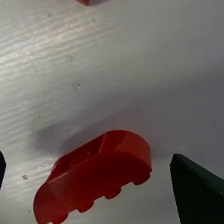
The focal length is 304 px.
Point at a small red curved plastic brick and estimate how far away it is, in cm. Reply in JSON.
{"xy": [94, 175], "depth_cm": 14.0}
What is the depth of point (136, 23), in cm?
14.6
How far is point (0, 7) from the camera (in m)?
0.15
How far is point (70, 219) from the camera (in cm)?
18.1
